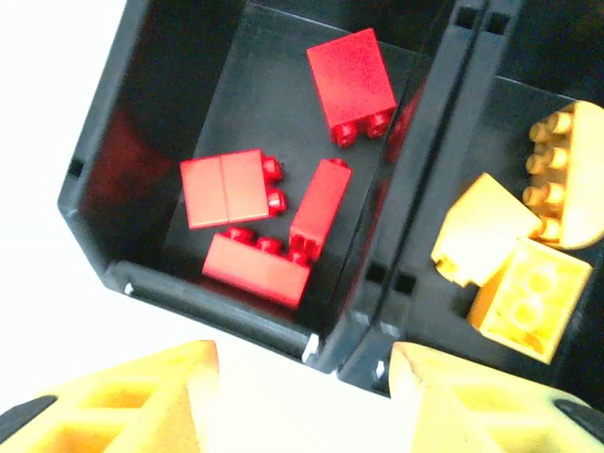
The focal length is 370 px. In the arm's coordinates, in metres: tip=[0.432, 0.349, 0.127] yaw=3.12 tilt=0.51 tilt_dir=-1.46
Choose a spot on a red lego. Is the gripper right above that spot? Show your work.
Red lego: pixel (346, 65)
Where the gripper would land: (319, 297)
Error right in the image ≈ 0.014 m
Error up in the image ≈ 0.111 m
Image right, in the arm's axes = (cos(yaw), sin(yaw)) = (cos(3.12), sin(3.12)) = (-1.000, 0.022)
Image up, in the arm's axes = (-sin(yaw), cos(yaw)) = (-0.022, -1.000)
Move = error right × image right + error up × image up = 0.014 × (-1.000, 0.022) + 0.111 × (-0.022, -1.000) = (-0.016, -0.111) m
Goal = tip + move = (0.432, 0.349) + (-0.016, -0.111) = (0.416, 0.238) m
Length of the move = √((-0.016)² + (-0.111)²) = 0.112 m
Lined up (within 0.02 m)? 0.112 ≥ 0.02, so no
